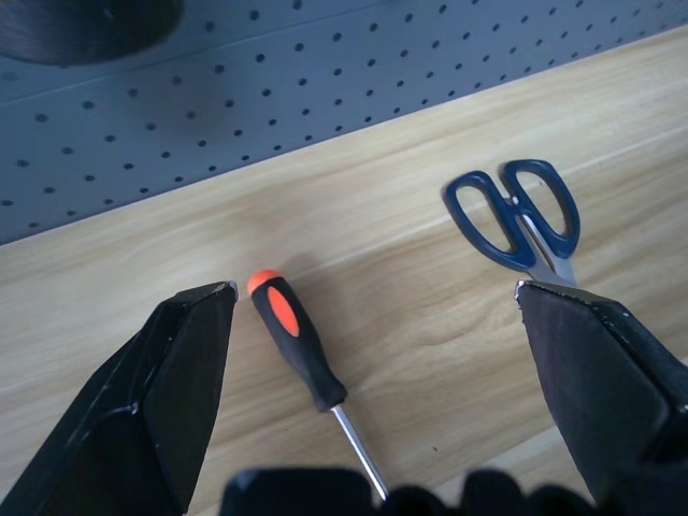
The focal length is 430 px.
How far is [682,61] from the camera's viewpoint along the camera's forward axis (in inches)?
13.40

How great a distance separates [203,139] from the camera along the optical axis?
0.280 metres

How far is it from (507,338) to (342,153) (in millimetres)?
165

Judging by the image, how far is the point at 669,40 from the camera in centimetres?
35.5

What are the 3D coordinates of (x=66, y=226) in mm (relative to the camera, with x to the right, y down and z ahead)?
(-187, -23, 282)

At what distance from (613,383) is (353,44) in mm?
249

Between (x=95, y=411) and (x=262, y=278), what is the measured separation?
0.579 feet

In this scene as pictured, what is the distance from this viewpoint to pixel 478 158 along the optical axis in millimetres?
298

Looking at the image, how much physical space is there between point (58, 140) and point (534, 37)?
33.1cm

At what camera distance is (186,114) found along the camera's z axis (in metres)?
0.259

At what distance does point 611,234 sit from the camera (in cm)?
26.8

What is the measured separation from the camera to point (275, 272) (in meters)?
0.244

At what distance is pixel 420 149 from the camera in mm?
302

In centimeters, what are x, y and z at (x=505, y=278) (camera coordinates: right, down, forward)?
(9.9, 1.2, 25.7)

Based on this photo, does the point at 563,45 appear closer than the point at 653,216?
No

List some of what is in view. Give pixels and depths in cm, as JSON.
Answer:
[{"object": "scissors", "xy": [534, 252], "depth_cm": 26.1}, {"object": "screwdriver", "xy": [295, 345], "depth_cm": 22.0}]

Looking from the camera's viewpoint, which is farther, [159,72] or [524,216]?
[524,216]

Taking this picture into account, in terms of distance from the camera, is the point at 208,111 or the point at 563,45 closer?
the point at 208,111
